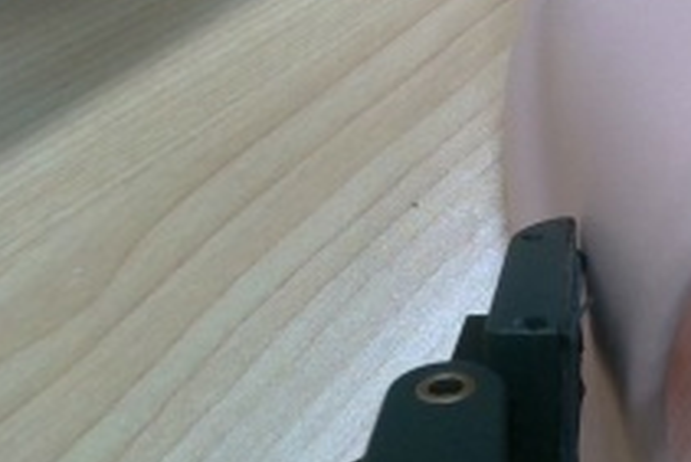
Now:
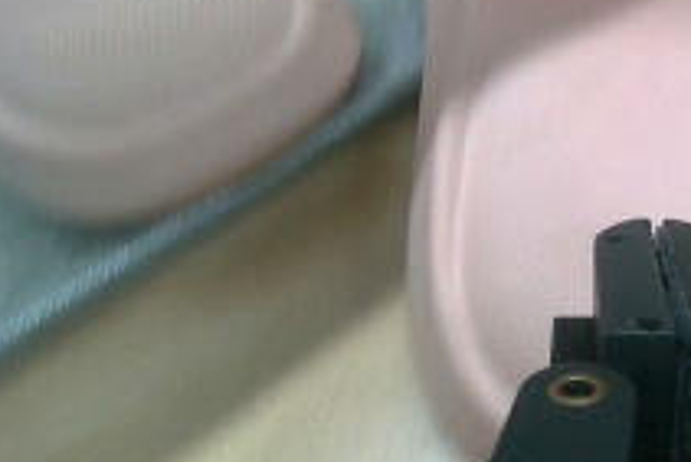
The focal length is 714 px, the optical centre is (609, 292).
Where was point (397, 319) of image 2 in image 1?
[209, 42]
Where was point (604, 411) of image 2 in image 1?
on the gripper
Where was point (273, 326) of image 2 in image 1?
[78, 52]
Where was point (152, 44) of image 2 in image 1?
out of view
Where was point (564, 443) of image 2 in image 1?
on the gripper
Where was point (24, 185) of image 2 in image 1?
out of view
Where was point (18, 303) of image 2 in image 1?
out of view
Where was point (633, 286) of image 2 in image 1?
on the gripper
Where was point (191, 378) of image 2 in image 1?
out of view
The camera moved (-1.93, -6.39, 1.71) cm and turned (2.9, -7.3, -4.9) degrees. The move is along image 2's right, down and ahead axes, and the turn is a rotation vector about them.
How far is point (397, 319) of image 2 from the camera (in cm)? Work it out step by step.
Same point in image 1: (209, 42)
Lens distortion: small
Corrected for the turn = (209, 42) rotated by (-2.9, 7.3, 4.9) degrees = (346, 68)
Parallax in y = 68 − 319 = -251 px
Pixels from centre = 68 − 292 = -224 px
Depth = (focal length × move down − pixels from centre × move ahead) / parallax = (714 × (-6.39) − (-224) × 1.71) / (-251) = (-4562.46 − (-383.04)) / (-251) = -4179.42 / (-251) = 16.7 cm
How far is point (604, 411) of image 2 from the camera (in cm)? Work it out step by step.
Same point in image 1: it moves with the camera, so can't triangulate
Depth ≈ 6.9 cm
